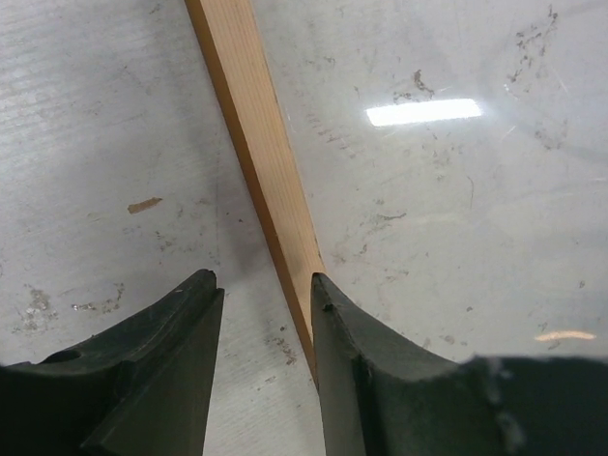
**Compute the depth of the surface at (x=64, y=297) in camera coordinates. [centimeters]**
15 centimeters or so.

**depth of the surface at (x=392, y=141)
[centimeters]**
19 centimeters.

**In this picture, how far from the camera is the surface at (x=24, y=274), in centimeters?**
Close to 14 centimeters.

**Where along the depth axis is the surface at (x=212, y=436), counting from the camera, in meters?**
Its depth is about 0.19 meters.

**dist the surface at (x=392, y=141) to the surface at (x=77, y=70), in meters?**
It's about 0.13 meters.

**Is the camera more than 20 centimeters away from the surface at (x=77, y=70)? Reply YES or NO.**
NO

